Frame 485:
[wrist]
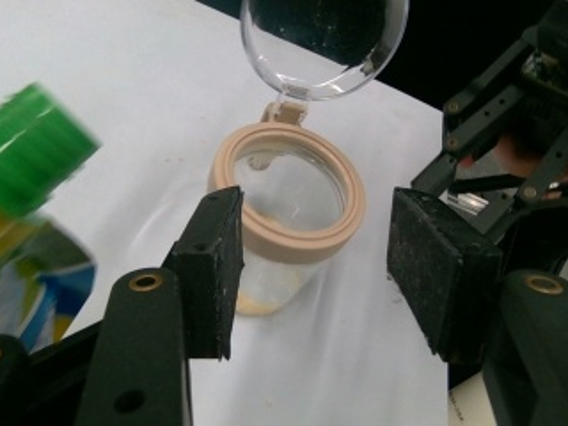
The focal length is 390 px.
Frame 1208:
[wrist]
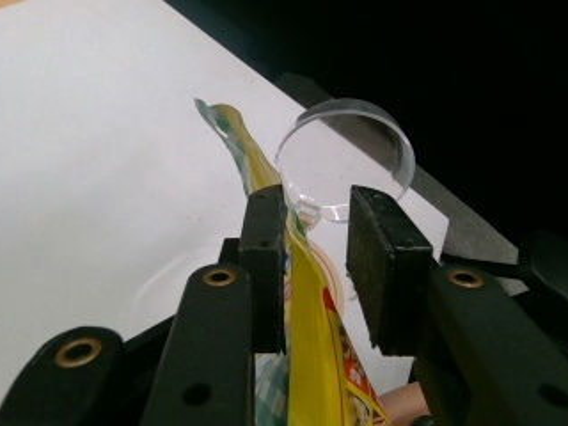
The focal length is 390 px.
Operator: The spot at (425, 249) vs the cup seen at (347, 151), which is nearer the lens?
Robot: The spot at (425, 249) is closest.
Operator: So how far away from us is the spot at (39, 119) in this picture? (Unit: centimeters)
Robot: The camera is 31 cm from the spot at (39, 119).
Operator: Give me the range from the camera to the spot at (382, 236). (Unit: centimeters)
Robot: The depth is 8 cm.
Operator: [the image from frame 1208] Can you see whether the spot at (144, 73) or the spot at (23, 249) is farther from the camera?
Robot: I think the spot at (144, 73).
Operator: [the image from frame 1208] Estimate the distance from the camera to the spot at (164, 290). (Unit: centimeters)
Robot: It's 29 cm away.
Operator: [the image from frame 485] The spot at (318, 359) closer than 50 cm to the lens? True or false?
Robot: True
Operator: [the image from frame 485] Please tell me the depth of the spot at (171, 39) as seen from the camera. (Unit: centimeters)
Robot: The spot at (171, 39) sits about 37 cm away.
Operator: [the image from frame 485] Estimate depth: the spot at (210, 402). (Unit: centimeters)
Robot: Roughly 21 cm.
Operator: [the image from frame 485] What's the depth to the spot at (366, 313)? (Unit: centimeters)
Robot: Depth: 27 cm.
